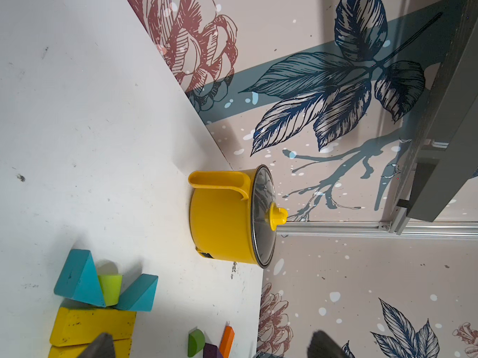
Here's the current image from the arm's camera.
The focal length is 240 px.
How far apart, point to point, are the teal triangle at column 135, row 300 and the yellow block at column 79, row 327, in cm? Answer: 6.3 cm
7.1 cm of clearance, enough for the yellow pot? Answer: Nope
